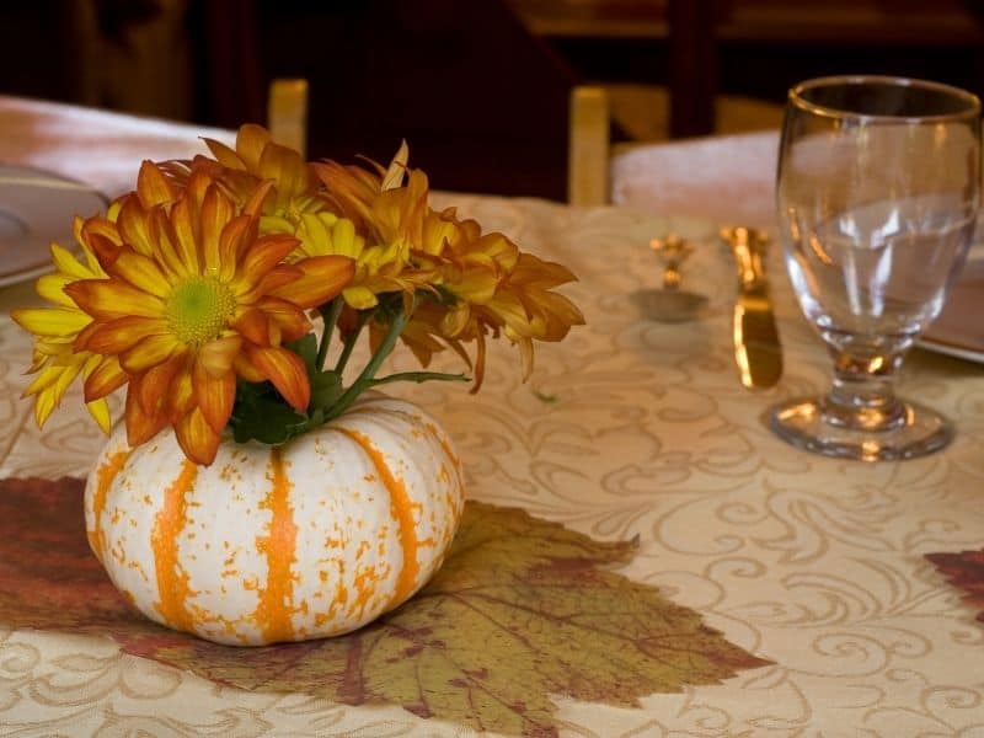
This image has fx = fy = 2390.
Operator: what is distance of the orange chrysanthemum located at 197,308 to the camera
Robot: 67.1 centimetres
Operator: Which lies at a shorter distance from the camera: the flower arrangement located at 260,293 or the glass base located at 860,442?
Robot: The flower arrangement
Operator: From the camera's point of view, is the gold knife located at 753,313 or the white pumpkin located at 281,527 farther away?
Robot: The gold knife
Operator: I need the length of the flower arrangement located at 260,293.
Robot: 16.1 centimetres
Operator: Let me know whether the orange chrysanthemum located at 197,308 exceeds 4 centimetres in width.
Robot: Yes
Operator: What's the real length of the white pumpkin located at 281,527, longest dimension?
Robot: 11.2 centimetres
Operator: Check the length of the glass base located at 860,442.
Robot: 6.9 centimetres
